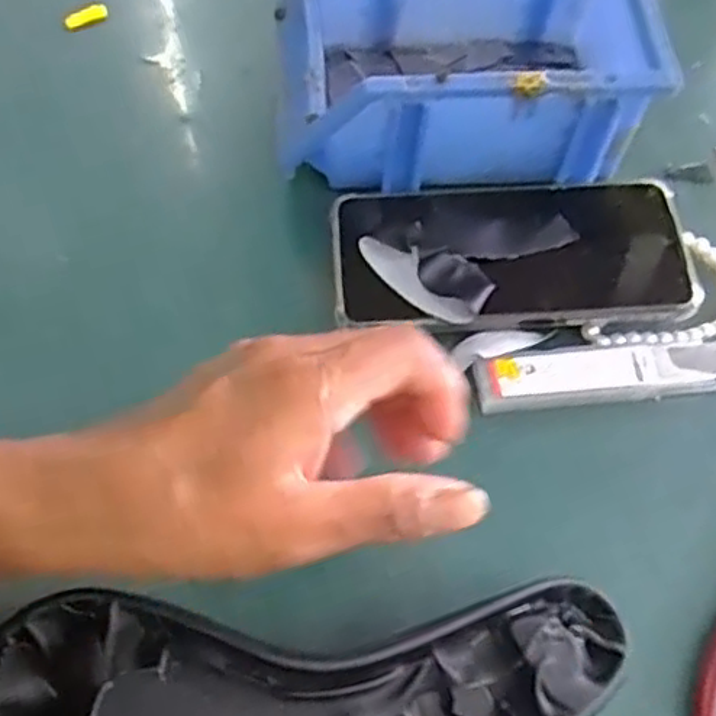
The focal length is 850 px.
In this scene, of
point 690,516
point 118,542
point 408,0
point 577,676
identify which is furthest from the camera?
point 408,0

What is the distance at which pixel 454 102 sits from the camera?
382 mm

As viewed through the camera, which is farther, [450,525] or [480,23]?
[480,23]

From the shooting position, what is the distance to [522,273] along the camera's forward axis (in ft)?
1.316

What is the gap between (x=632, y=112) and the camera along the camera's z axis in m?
0.395

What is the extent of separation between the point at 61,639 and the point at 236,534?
3.02 inches

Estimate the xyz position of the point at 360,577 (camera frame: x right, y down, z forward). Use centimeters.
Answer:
(0.1, 9.0, 34.4)

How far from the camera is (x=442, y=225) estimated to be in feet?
1.334

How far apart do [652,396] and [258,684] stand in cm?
22.2

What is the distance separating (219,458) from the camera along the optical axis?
23.0 cm

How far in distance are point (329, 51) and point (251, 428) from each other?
1.036ft

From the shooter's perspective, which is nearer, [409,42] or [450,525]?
[450,525]

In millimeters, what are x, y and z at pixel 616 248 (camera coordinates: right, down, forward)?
(121, -51, 403)

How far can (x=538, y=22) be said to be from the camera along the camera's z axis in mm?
487

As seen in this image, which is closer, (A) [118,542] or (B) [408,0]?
(A) [118,542]

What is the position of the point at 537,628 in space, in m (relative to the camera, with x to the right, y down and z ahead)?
(0.062, 0.094, 0.293)

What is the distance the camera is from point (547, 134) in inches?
16.19

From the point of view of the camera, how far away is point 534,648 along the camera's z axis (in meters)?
0.290

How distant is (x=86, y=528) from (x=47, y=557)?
0.050 ft

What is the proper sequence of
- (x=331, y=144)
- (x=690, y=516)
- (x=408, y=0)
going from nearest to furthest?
(x=690, y=516) → (x=331, y=144) → (x=408, y=0)

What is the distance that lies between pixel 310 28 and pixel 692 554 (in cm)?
30.8

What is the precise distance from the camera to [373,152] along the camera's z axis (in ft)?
1.372

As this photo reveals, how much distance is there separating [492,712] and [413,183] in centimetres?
24.9
